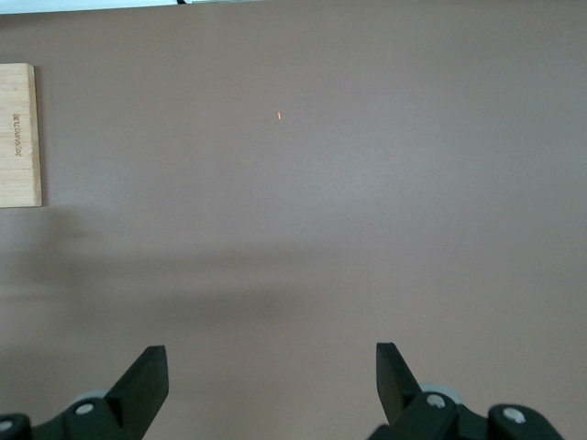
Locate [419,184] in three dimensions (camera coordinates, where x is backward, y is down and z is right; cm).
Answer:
(-59.1, -6.1, 20.6)

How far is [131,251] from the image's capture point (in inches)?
24.04

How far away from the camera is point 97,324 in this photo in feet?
2.023

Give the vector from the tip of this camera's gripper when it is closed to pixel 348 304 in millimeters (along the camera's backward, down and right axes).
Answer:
(-439, 82, 101)

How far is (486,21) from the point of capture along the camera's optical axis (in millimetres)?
576

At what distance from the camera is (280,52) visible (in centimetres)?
59.0

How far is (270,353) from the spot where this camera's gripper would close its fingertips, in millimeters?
478

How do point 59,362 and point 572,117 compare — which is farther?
point 59,362

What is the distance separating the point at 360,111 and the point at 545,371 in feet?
1.772

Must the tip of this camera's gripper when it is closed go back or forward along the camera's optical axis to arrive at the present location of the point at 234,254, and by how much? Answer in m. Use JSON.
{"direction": "forward", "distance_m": 0.442}

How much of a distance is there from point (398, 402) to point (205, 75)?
59.8cm

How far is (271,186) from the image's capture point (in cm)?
59.9

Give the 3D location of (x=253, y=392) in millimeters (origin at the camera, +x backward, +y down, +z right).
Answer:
(-614, 298, -73)

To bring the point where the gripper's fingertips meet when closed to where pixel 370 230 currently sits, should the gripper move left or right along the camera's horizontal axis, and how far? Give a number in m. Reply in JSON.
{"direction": "right", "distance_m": 0.135}

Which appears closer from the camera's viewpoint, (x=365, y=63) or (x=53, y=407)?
(x=365, y=63)

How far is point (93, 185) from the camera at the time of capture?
60.8 cm

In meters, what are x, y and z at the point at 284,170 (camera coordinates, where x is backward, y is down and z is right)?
(-0.597, -0.086, -0.019)

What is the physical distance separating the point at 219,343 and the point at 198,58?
1.600 feet

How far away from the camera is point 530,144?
58.2 centimetres

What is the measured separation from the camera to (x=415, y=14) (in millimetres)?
580

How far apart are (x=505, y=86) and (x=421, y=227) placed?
270 mm

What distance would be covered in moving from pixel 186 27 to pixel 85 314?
524 mm

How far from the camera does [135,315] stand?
24.19 inches

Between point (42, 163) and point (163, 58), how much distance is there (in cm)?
27.8
